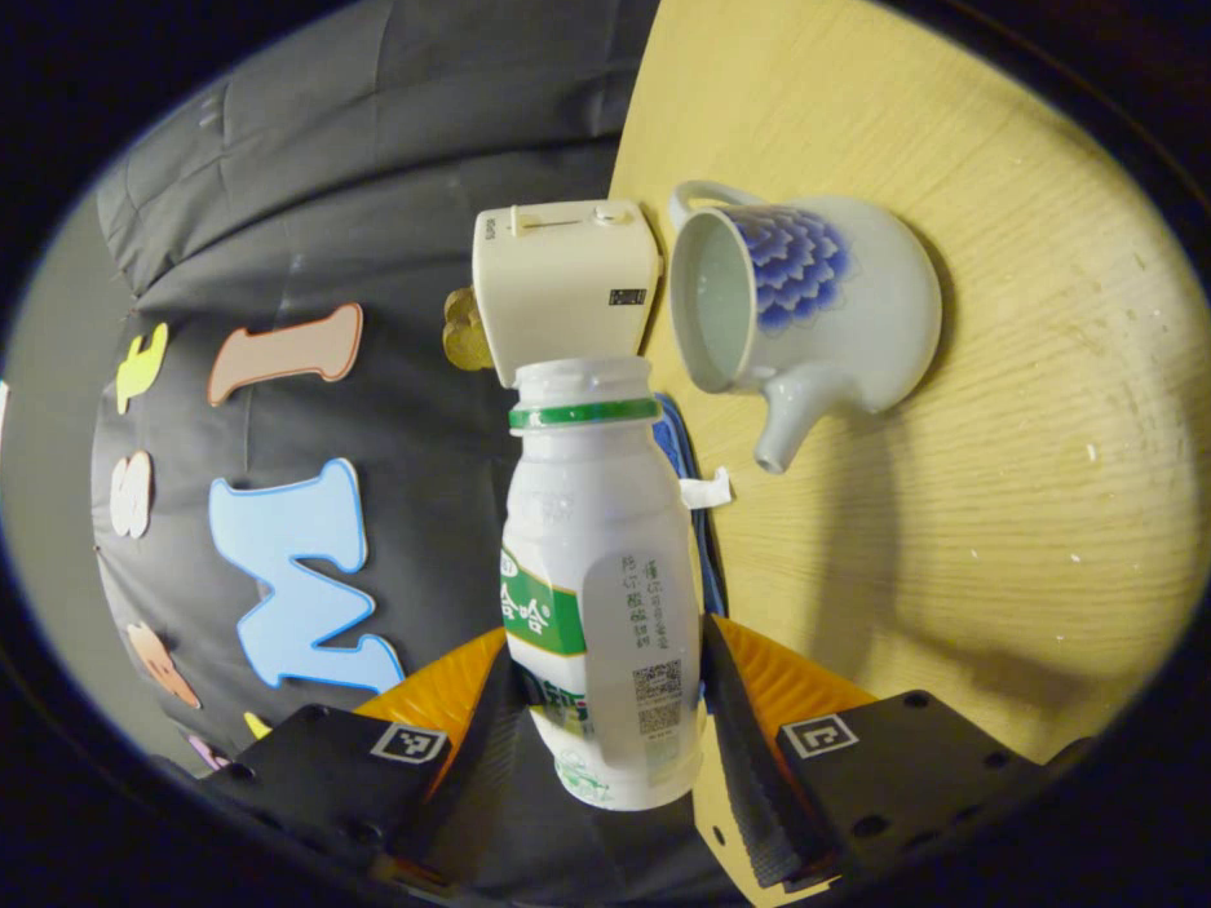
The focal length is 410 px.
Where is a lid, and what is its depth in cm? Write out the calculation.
Location: (573, 389)
Endpoints: (520, 396), (647, 385)
Size in the image = √((647 - 520)² + (396 - 385)²) = 127 px
True size ≈ 3.0 cm
Depth = focal length · true size / size in the image = 410 · 3.0 / 127 = 9.7 cm
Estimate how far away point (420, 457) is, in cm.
44.9
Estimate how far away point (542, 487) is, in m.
0.092
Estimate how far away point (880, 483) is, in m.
0.141
